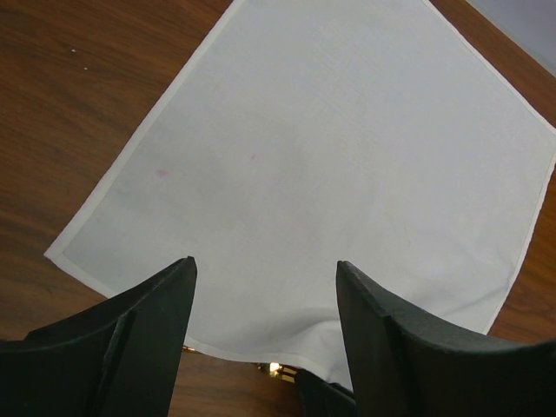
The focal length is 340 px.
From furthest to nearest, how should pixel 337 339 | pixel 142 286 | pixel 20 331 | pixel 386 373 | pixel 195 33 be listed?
pixel 337 339 → pixel 195 33 → pixel 20 331 → pixel 142 286 → pixel 386 373

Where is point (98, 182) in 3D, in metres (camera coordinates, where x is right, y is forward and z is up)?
(-0.156, 0.284, 0.024)

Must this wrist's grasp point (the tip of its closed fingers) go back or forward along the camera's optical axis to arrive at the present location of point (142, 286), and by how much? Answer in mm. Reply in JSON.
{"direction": "back", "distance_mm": 40}

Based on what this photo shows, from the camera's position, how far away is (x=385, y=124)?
0.391m

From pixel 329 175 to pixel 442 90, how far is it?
0.201 meters

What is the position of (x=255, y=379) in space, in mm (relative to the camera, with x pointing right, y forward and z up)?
(-27, 325, -162)

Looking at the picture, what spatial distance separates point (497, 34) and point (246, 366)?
21.25 inches

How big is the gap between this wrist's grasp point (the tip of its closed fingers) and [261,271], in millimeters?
187

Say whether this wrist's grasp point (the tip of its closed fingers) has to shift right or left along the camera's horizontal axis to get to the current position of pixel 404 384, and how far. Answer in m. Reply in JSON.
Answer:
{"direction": "right", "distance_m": 0.033}

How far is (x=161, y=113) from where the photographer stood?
0.999 feet

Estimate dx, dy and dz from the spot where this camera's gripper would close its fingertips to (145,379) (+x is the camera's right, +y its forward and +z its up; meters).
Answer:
(-0.030, -0.055, -0.022)

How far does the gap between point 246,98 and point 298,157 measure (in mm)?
78

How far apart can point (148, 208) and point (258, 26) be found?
212 mm

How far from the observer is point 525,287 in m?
0.464

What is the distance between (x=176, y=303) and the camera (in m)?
0.120

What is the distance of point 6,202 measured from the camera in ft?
0.855

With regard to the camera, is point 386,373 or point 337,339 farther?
point 337,339

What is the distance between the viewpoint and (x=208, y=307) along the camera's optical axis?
1.024 feet

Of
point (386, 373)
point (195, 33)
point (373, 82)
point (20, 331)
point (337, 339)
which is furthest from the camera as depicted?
point (373, 82)

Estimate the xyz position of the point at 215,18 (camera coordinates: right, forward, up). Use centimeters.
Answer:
(-6.6, 32.6, 18.7)

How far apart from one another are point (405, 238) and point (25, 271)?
370 mm

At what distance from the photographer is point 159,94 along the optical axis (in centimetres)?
30.5

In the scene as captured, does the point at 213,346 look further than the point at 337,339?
No

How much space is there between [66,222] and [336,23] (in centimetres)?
33.8

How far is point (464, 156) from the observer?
1.422 ft

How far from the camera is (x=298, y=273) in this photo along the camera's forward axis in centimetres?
34.5

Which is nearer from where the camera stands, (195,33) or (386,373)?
(386,373)
